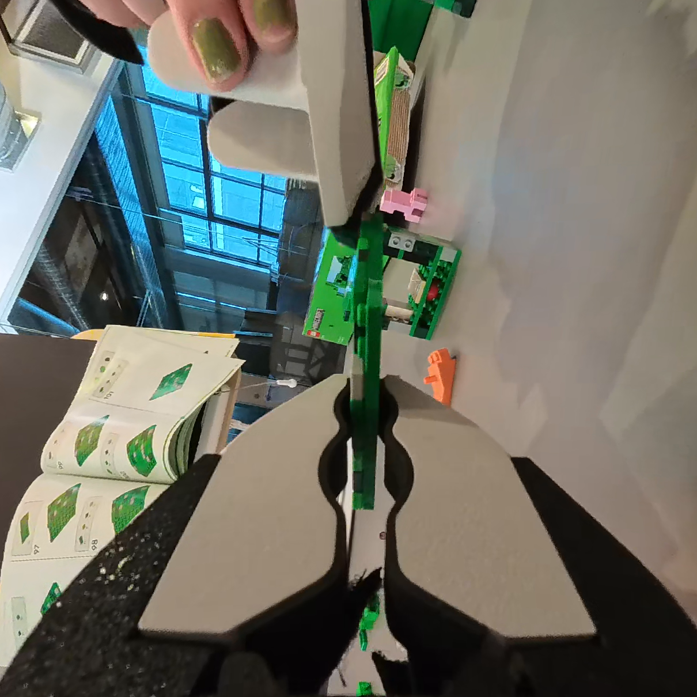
Taking the partly built green model located at x=413, y=291 as the reference, the open instruction booklet located at x=108, y=459 is farther away by 13.2cm.
The distance between the lens and the green plate located at x=365, y=339 is 10.8cm.
From the viewpoint of this photo, the point at x=582, y=463 is 14.4cm away.
Along the camera's viewing axis, the orange brick separator located at x=440, y=378 is 27.3cm out.
In this image, the depth of the white tabletop located at x=647, y=279 is roughly 14.0cm.
The Euclidean distance from the white tabletop located at x=647, y=279 to the green plate located at x=365, y=339 measures 9.3cm.
The point at x=694, y=252 sits 12.5cm from the camera.
